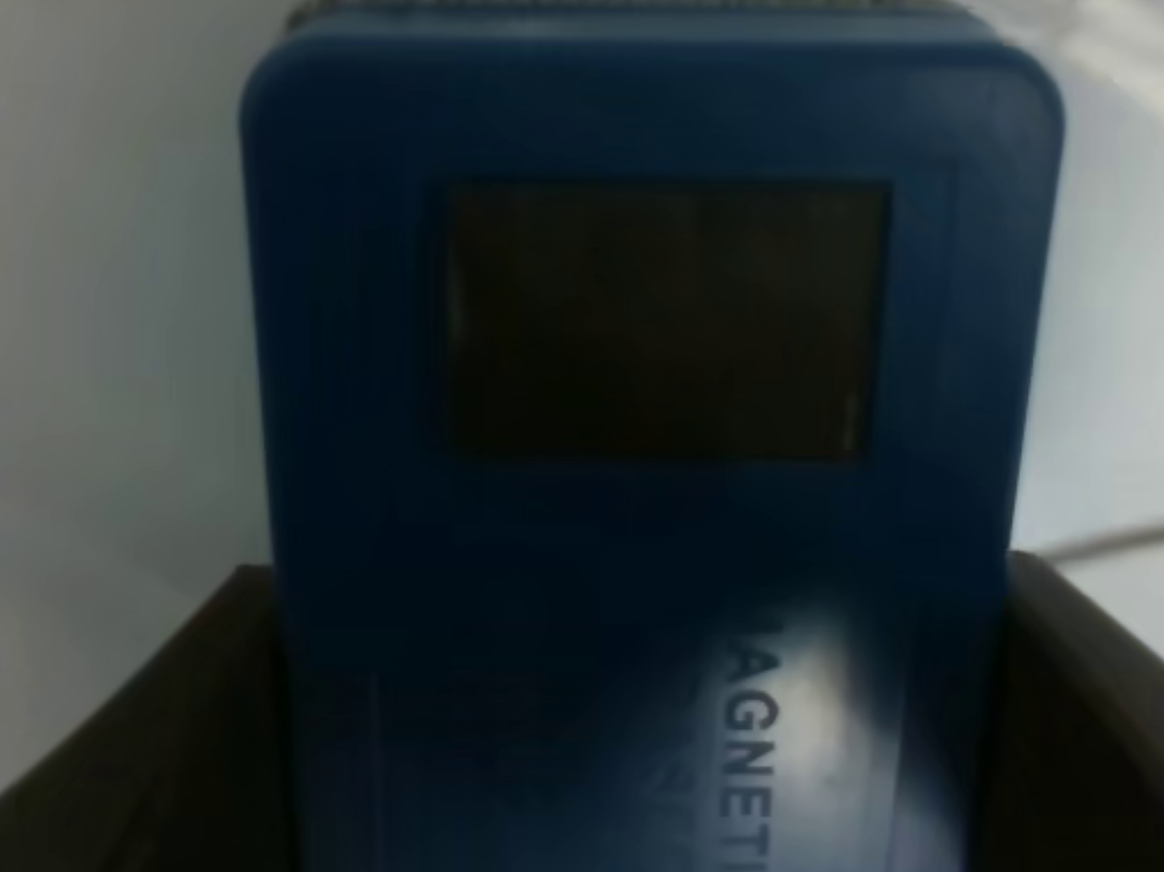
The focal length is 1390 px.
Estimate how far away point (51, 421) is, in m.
0.139
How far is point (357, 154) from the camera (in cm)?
9.6
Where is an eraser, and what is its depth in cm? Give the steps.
Location: (648, 363)
Edge pixels: (267, 446), (1020, 446)
Span in pixels = 1020 - 267 = 753 px
Physical span ≈ 5.5 cm
Distance = focal length · physical span / span in pixels = 1390 · 5.5 / 753 = 10.2 cm
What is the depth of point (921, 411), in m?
0.102
